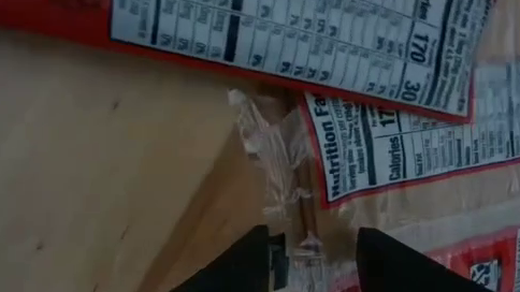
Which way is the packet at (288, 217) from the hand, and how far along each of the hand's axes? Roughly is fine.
9 mm left, 9 mm up and 1 mm back
